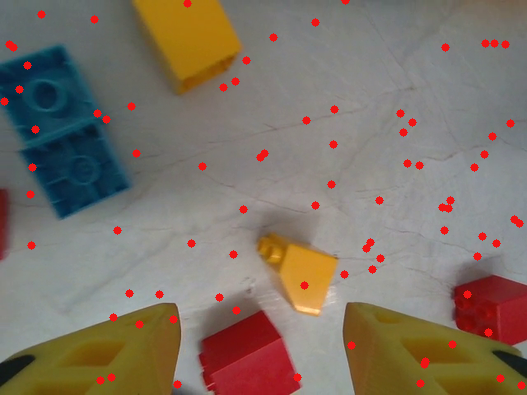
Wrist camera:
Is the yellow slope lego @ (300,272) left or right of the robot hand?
Right
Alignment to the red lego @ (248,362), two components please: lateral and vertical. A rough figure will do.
Left by 1 centimeter, down by 6 centimeters
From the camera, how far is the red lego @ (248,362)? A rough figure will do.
15 centimeters
